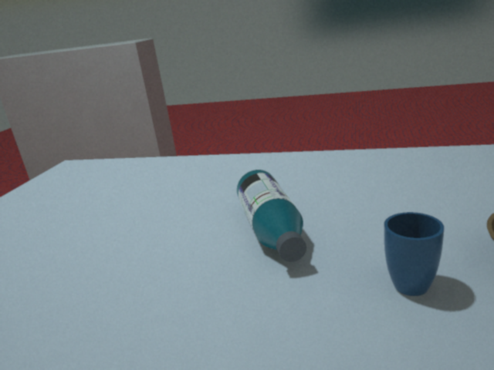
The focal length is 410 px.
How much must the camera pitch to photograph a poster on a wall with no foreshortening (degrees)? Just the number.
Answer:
23
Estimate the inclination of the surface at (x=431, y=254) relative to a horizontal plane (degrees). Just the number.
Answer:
88
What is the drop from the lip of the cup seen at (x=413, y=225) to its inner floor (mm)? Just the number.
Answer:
62
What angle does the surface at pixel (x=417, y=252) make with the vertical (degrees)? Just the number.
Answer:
1
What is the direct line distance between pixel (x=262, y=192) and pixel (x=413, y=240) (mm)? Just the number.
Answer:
202
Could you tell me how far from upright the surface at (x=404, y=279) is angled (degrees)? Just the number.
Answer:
12
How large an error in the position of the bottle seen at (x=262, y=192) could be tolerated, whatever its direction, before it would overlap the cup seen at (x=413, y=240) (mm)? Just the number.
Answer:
80
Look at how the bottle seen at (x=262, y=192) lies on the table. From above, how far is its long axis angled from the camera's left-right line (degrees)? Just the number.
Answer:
78
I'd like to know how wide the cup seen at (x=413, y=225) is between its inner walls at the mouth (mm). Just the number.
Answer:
45
